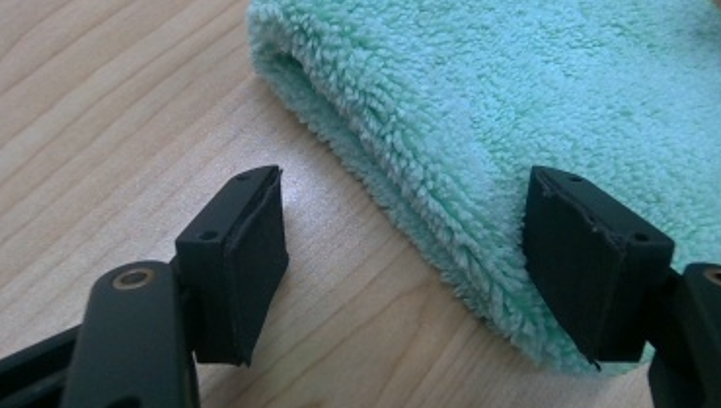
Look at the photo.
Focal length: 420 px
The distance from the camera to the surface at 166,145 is 12 centimetres.
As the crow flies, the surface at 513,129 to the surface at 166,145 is 9 centimetres.
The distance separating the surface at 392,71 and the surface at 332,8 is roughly 2 centimetres.
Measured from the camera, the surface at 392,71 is 10 centimetres away.
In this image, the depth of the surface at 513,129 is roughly 10 centimetres.
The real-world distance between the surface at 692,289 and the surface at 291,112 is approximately 10 centimetres.
